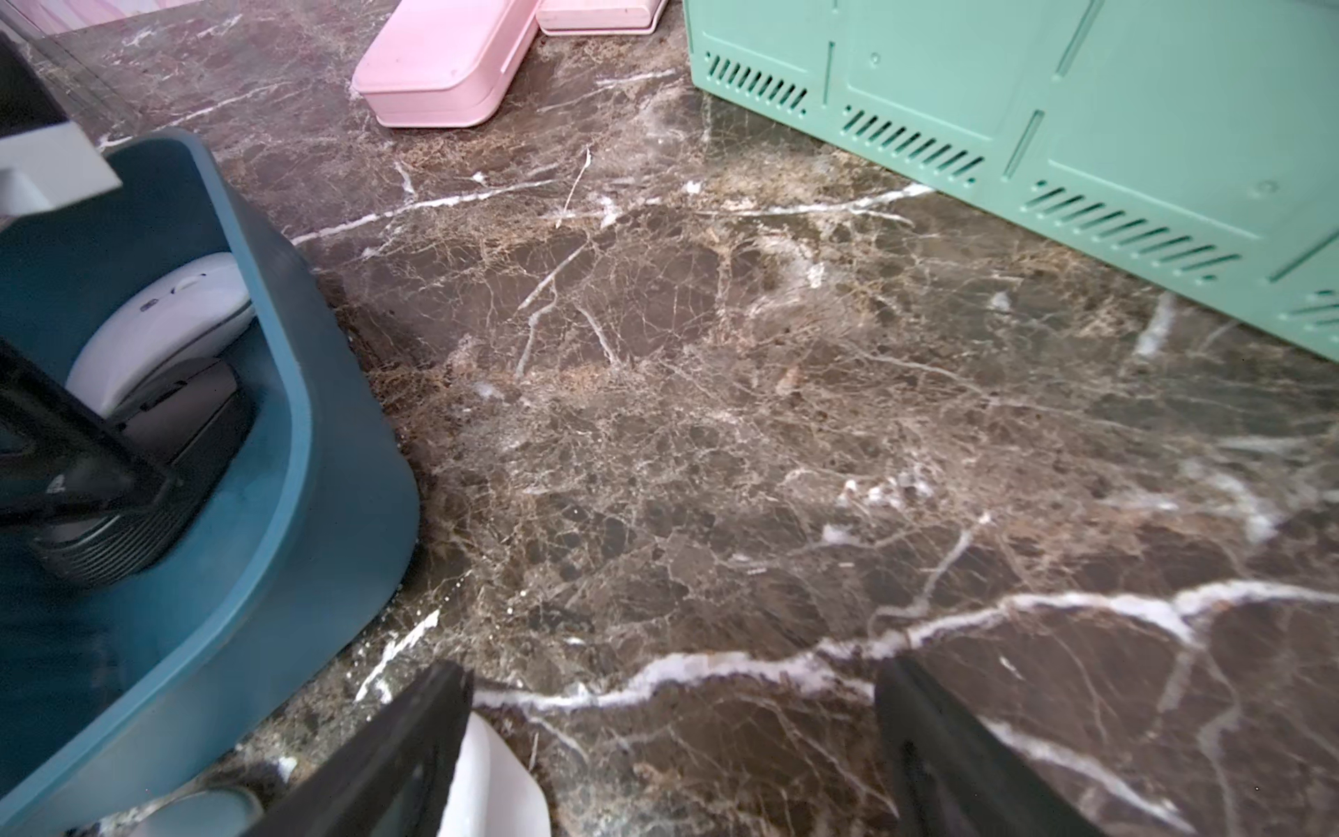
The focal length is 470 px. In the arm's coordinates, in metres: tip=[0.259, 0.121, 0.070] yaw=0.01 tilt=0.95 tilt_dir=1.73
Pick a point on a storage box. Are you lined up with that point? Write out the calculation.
Storage box: pixel (434, 74)
Going straight down, the gripper lands at: (705, 684)
Gap right in the picture ~ -0.136 m
Gap up in the picture ~ 0.281 m
Picture right, in the arm's axes = (cos(yaw), sin(yaw)) = (cos(0.01), sin(0.01)) = (1.000, 0.010)
Picture up, in the arm's axes = (-sin(yaw), cos(yaw)) = (-0.010, 1.000)
Move = gap right * picture right + gap up * picture up = -0.136 * (1.000, 0.010) + 0.281 * (-0.010, 1.000) = (-0.139, 0.280) m
Target = tip + move = (0.259, 0.121) + (-0.139, 0.280) = (0.120, 0.401) m
Distance to move = sqrt((-0.139)**2 + 0.280**2) = 0.313 m
Lined up (within 0.02 m)? 0.313 >= 0.02, so no
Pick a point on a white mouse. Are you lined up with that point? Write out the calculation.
White mouse: pixel (188, 315)
Going straight down, the gripper lands at: (705, 684)
Gap right in the picture ~ -0.239 m
Gap up in the picture ~ 0.144 m
Picture right, in the arm's axes = (cos(yaw), sin(yaw)) = (cos(0.01), sin(0.01)) = (1.000, 0.010)
Picture up, in the arm's axes = (-sin(yaw), cos(yaw)) = (-0.010, 1.000)
Move = gap right * picture right + gap up * picture up = -0.239 * (1.000, 0.010) + 0.144 * (-0.010, 1.000) = (-0.240, 0.142) m
Target = tip + move = (0.259, 0.121) + (-0.240, 0.142) = (0.019, 0.263) m
Distance to move = sqrt((-0.240)**2 + 0.142**2) = 0.279 m
Lined up (within 0.02 m)? 0.279 >= 0.02, so no
